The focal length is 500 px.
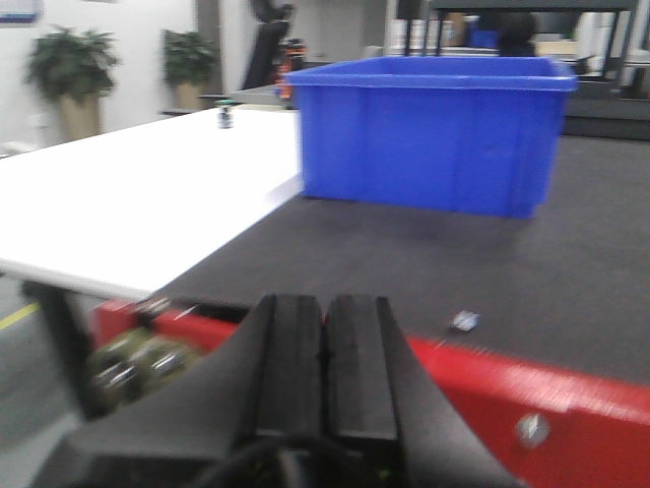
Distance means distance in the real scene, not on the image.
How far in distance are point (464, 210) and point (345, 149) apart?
177mm

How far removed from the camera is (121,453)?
6.0cm

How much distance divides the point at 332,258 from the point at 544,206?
337mm

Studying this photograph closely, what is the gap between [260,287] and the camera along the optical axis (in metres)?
0.472

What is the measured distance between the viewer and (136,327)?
1.387 ft

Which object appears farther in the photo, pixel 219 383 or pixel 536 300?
pixel 536 300

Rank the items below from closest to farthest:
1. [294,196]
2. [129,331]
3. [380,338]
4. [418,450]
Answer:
[418,450] → [380,338] → [129,331] → [294,196]

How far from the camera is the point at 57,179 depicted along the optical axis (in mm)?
891

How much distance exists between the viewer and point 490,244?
567 millimetres

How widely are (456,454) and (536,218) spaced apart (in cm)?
63.8

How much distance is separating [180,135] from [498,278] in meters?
0.904

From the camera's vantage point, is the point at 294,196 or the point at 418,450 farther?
the point at 294,196

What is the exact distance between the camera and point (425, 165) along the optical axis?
2.118 feet

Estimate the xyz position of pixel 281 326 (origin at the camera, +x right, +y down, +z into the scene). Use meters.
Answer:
(-0.007, 0.022, 0.105)

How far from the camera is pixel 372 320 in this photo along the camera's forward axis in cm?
10.7

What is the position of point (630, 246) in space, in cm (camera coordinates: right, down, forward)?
(35.3, 2.7, 56.1)

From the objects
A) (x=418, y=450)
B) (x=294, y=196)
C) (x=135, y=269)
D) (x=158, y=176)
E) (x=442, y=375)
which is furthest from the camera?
(x=158, y=176)

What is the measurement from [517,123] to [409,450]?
22.69 inches

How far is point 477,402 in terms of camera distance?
0.328 m

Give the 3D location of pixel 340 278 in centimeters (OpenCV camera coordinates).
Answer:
(2.7, 5.5, 49.0)

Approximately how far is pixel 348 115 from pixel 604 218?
35.4 cm

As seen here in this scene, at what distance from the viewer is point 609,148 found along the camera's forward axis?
101.0 centimetres

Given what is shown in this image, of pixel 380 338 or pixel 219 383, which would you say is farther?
pixel 380 338
